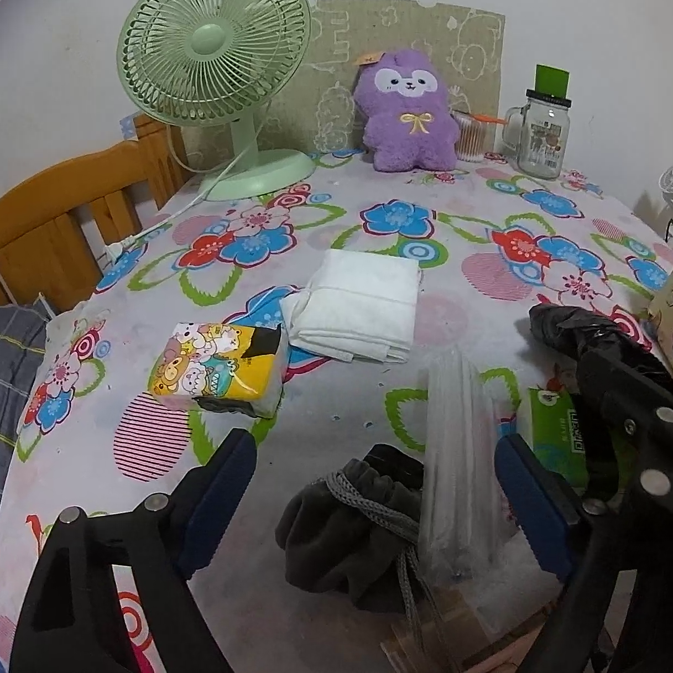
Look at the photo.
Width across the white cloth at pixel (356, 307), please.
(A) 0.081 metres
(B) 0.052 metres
A
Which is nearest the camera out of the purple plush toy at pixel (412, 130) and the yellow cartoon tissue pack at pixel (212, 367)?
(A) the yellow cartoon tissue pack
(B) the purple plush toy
A
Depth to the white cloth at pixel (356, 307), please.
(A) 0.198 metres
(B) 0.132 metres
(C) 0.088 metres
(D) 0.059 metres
A
